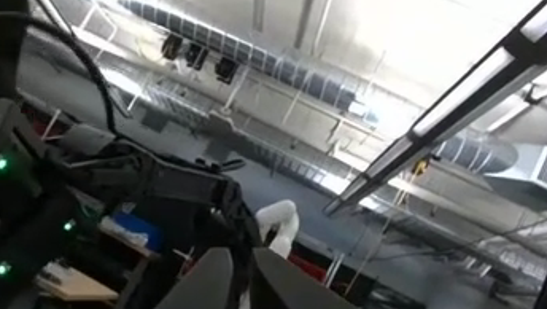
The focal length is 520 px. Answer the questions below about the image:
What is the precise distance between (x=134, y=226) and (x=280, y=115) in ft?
5.588

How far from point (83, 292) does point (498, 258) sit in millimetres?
3950

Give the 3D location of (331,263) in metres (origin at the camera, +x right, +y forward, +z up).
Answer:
(0.541, 5.022, -1.054)

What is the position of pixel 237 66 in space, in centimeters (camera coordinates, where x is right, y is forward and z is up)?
(-34.4, 476.9, 80.1)

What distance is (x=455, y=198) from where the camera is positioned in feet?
15.615

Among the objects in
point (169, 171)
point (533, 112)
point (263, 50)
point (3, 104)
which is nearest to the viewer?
point (3, 104)

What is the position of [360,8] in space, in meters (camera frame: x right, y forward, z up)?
(0.549, 3.550, 0.948)

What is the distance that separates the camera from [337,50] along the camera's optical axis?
159.31 inches

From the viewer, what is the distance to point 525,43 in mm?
2004

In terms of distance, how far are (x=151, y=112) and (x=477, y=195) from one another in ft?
10.406

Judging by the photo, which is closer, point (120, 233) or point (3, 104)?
point (3, 104)

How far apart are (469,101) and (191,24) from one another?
7.872 feet

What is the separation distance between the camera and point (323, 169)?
5.047 m

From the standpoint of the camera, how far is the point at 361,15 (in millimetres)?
3602

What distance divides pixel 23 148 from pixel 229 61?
4436 millimetres

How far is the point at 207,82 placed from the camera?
4.796 m

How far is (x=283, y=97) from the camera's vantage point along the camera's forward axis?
15.828ft

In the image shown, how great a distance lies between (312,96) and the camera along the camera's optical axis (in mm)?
4327

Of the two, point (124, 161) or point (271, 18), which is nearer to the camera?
point (124, 161)

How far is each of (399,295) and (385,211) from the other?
2.646 ft

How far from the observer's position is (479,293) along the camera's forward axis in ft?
16.645

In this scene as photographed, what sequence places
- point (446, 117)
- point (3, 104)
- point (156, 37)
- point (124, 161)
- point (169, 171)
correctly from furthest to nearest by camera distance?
point (156, 37) → point (446, 117) → point (169, 171) → point (124, 161) → point (3, 104)
